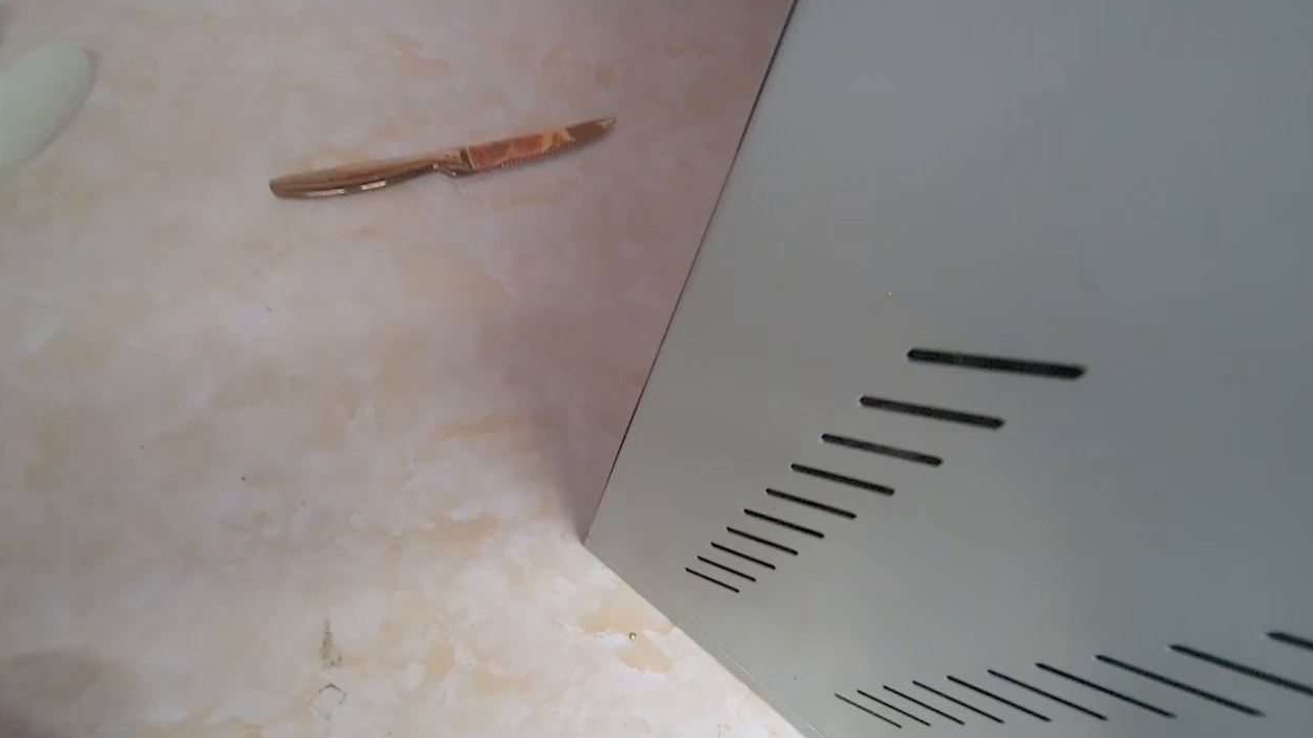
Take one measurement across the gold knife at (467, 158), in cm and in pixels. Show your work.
Actual size ≈ 20.5 cm
Opposite edges: (274, 193), (604, 134)
Apparent size = √((604 - 274)² + (193 - 134)²) = 335 px
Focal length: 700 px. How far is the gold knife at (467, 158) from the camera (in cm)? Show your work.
Depth = focal length · actual size / apparent size = 700 · 20.5 / 335 = 42.8 cm
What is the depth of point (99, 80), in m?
0.412
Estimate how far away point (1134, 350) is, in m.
0.101
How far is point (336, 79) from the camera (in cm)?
44.5
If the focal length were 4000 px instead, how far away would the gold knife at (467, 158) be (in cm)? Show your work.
Depth = focal length · actual size / apparent size = 4000 · 20.5 / 335 = 244.8 cm
